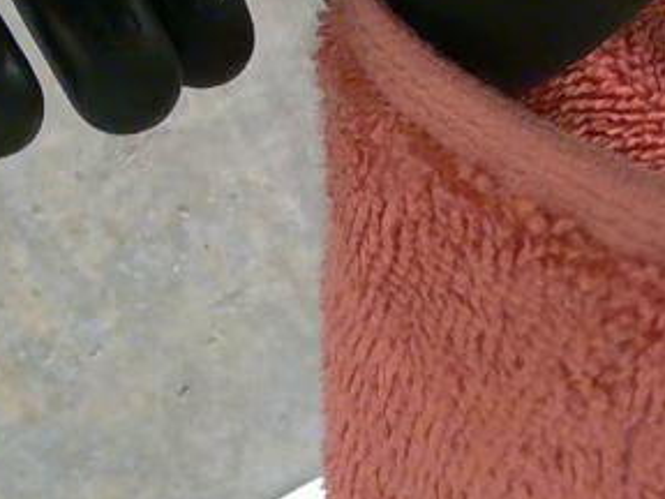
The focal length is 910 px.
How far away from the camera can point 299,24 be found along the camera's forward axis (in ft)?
1.99

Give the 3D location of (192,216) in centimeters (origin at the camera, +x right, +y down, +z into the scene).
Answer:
(-9.3, -2.3, 60.1)

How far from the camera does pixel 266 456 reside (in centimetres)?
64.3

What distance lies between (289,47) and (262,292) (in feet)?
0.55

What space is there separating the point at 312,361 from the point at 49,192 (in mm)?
215

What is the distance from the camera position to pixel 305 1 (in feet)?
1.99

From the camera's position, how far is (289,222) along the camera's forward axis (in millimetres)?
624

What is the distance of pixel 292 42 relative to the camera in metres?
0.61

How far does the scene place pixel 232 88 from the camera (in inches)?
23.53

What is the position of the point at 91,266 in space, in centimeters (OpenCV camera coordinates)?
(-15.7, 1.1, 58.4)

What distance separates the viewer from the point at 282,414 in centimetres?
64.2

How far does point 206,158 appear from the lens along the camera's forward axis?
59.8 cm

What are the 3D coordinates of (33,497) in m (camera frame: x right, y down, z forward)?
(-0.195, 0.162, 0.593)

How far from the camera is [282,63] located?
606 millimetres
